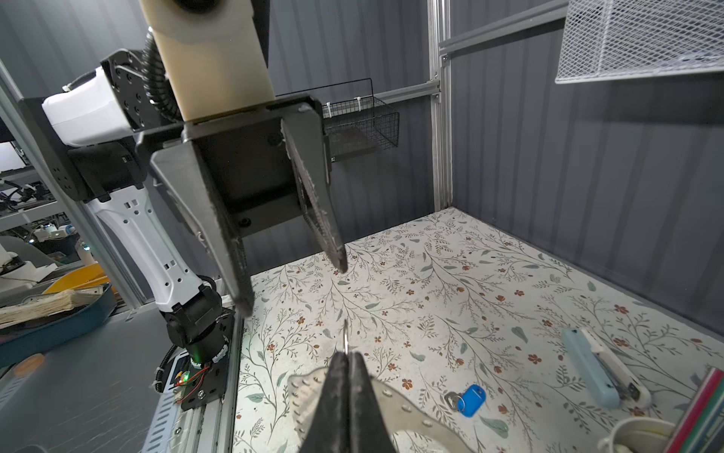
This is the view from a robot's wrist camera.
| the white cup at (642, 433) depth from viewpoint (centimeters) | 22.3 |
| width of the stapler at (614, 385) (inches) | 2.3 |
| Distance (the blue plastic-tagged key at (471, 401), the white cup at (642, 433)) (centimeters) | 17.1 |
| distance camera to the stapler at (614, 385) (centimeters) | 32.4 |
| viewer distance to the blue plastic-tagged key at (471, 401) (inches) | 14.1 |
